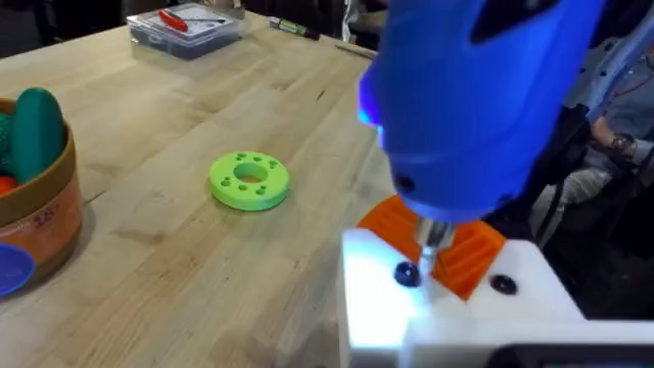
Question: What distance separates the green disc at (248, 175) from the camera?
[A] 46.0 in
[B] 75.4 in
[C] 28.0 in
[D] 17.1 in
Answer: D

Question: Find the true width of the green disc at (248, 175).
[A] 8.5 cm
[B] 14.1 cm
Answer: A

